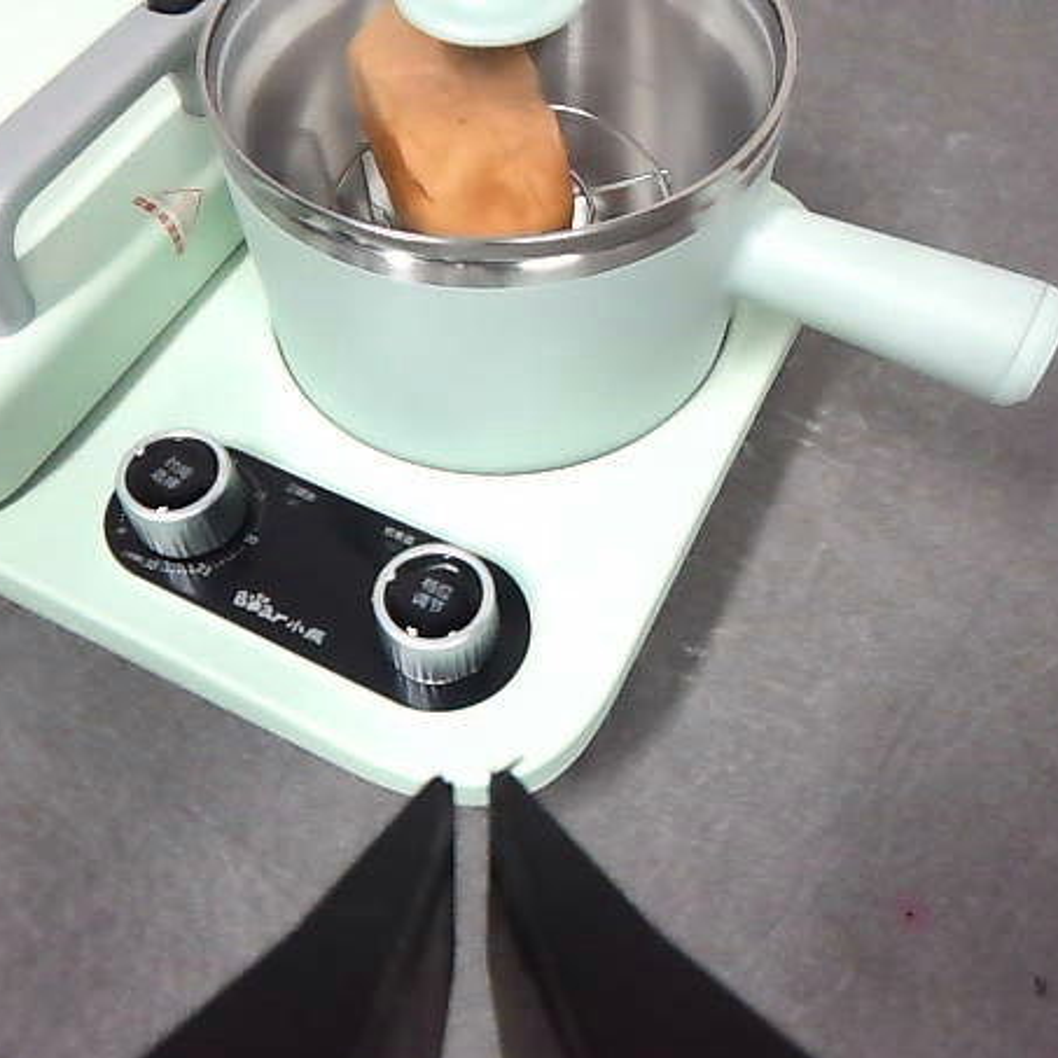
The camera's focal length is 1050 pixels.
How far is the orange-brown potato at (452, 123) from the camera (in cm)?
28.8
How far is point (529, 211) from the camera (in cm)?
28.6
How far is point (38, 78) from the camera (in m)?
0.375
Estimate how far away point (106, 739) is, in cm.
34.2
